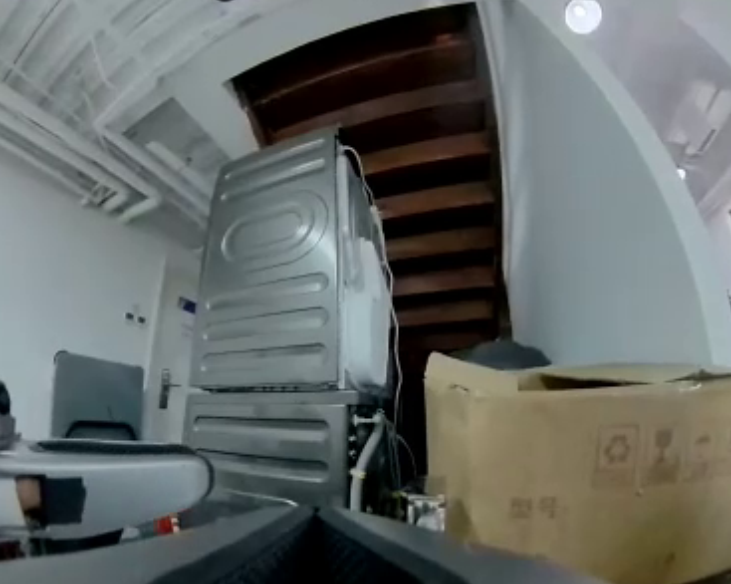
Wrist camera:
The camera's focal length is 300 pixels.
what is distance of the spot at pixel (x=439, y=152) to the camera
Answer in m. 1.63 m.
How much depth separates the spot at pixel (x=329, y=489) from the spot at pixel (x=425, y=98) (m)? 0.95 m.
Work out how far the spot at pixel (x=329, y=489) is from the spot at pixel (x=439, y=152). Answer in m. 1.66 m.
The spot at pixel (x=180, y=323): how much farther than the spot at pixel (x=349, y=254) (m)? 1.55 m.
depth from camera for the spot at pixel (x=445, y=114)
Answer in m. 1.54 m.
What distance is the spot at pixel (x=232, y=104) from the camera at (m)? 1.45 m.
